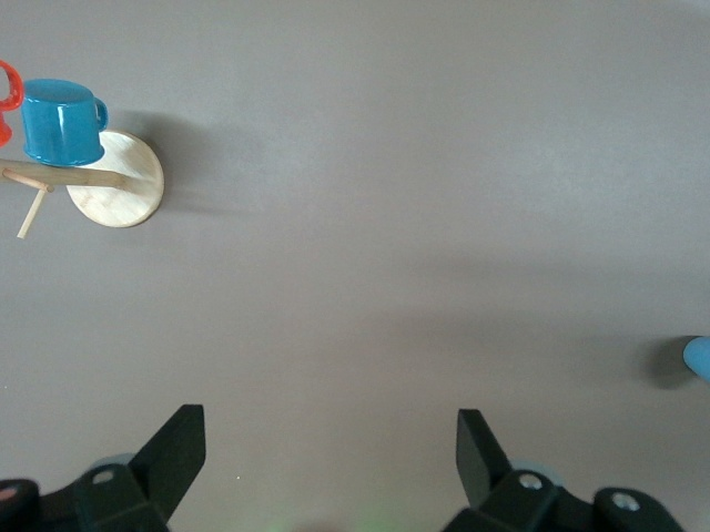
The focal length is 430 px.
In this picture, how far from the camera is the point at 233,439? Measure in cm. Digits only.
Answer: 66.4
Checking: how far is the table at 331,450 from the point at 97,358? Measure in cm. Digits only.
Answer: 38.1
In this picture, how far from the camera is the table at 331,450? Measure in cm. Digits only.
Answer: 66.9
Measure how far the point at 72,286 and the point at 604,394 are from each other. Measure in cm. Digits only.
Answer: 81.3
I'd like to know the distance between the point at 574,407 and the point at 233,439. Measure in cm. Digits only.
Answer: 53.0
